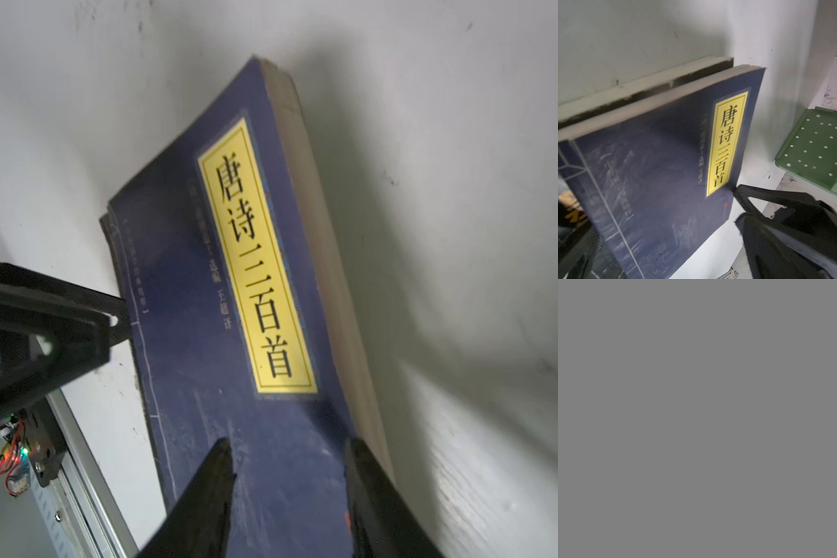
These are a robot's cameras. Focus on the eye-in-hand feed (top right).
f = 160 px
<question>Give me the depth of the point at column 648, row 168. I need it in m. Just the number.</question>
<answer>0.084</answer>
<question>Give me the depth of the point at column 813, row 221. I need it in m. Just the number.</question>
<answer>0.194</answer>
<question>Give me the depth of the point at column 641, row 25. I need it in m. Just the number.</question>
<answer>0.079</answer>
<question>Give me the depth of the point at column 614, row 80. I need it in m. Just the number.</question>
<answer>0.079</answer>
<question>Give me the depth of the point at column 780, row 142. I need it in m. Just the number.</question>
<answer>0.423</answer>
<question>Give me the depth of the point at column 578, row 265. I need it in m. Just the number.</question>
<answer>0.071</answer>
